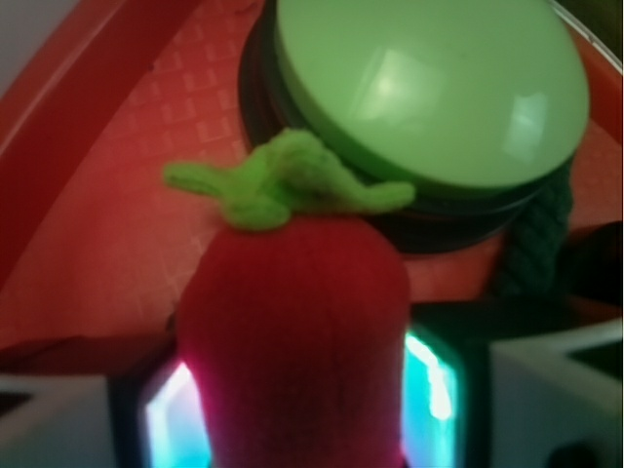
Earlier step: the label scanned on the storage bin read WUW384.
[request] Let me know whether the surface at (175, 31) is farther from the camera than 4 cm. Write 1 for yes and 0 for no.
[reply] 1
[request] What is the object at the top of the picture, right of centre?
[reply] It is a shiny green domed object on a black base that looks like a push button.
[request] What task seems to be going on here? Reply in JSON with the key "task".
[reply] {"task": "gripping or moving a red plush object with a green leafy top"}
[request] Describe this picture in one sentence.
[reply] A soft red plush object with a green leafy top is between the gripper's lit fingers, over a red textured surface with a shiny green domed button on a black base.
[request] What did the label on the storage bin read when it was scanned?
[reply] The storage bin's label read WUW384.
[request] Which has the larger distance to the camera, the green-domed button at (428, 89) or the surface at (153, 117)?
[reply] surface at (153, 117)
